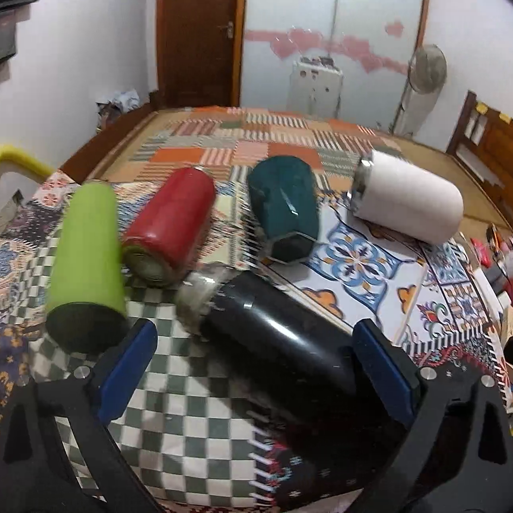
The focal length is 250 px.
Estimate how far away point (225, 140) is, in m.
0.831
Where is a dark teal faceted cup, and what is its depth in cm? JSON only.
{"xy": [284, 213], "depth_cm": 19.2}
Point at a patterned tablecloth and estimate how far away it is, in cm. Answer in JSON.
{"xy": [358, 255], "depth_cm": 23.7}
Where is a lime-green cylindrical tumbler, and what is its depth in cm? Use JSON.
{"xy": [88, 259], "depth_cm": 14.2}
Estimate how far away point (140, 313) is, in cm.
17.9
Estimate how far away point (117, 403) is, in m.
0.064
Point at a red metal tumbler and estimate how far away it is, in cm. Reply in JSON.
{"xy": [171, 227], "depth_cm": 17.8}
